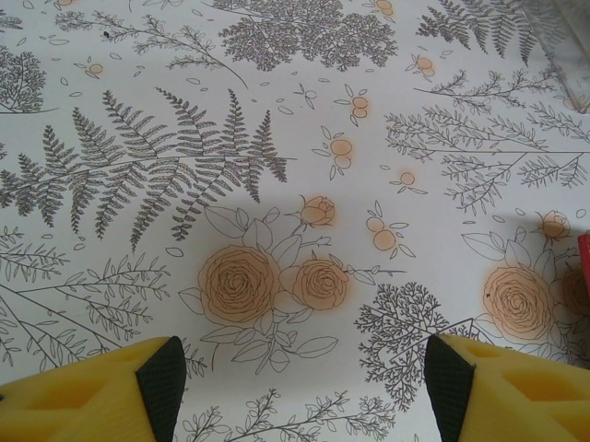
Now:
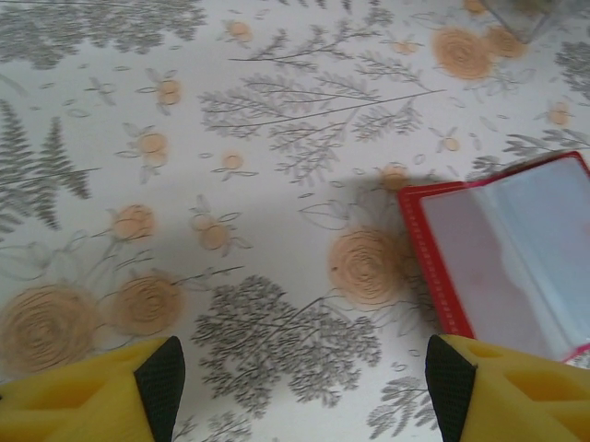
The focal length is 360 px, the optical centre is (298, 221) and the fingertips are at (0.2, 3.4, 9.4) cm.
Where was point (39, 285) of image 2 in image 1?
[239, 244]
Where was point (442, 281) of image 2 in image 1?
out of view
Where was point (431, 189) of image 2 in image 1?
out of view
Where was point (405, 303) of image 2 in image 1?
[552, 346]
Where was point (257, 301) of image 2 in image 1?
[414, 306]
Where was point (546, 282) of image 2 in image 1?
out of view
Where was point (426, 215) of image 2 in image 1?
out of view
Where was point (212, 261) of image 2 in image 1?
[380, 261]
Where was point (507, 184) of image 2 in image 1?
out of view
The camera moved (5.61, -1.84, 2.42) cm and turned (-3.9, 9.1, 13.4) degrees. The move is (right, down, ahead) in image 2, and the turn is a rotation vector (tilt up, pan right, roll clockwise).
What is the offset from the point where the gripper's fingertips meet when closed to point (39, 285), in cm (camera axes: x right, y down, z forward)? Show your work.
In image 1: (239, 244)
Lens distortion: small
With the camera's turn undone = (239, 244) rotated by (3.9, -9.1, -13.4) degrees = (183, 240)
Shift in x = 183 - 39 = 144 px
Pixels from centre = 183 - 298 = -115 px
Depth = (focal length × move right - pixels from centre × move ahead) / shift = (360 × 5.61 - (-115) × 2.42) / 144 = (2019.6 - (-278.3)) / 144 = 2297.9 / 144 = 16.0 cm
Right of the camera ≈ -11.7 cm
Down from the camera ≈ 2.9 cm
Offset = (right, down, depth) - fingertips = (-11.7, 2.9, 16.0) - (0.2, 3.4, 9.4) = (-11.9, -0.5, 6.6) cm
Between the fingers? no
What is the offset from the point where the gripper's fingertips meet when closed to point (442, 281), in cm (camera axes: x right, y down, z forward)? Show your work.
In image 1: out of view, so can't triangulate
Estimated depth ≈ 15.4 cm
Right of the camera = (x - centre x) × depth / focal length = (442 - 298) × 15.4 / 360 = 6.2 cm
Down from the camera = (y - centre y) × depth / focal length = (281 - 221) × 15.4 / 360 = 2.6 cm
Offset = (right, down, depth) - fingertips = (6.2, 2.6, 15.4) - (0.2, 3.4, 9.4) = (6.0, -0.8, 6.0) cm
Between the fingers? no
